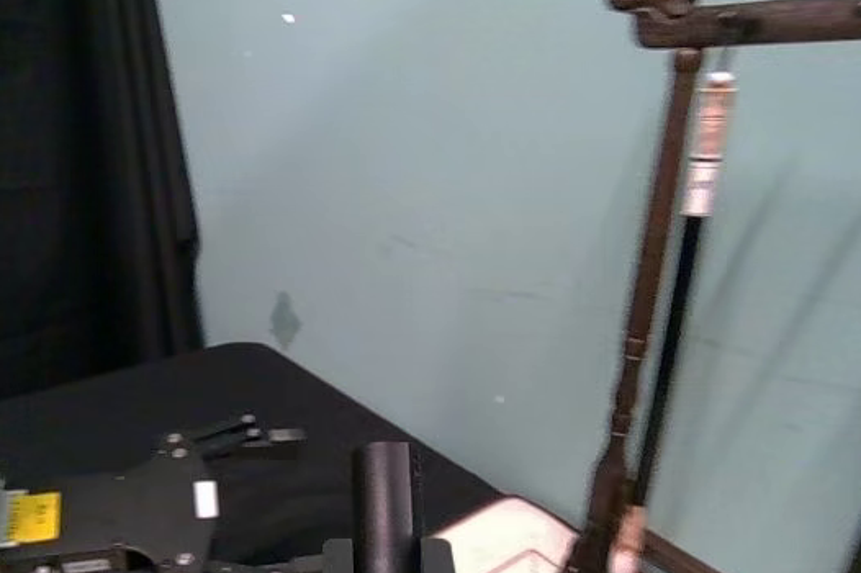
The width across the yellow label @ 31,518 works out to 0.021 metres.
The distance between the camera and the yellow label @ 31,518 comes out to 0.282 metres.
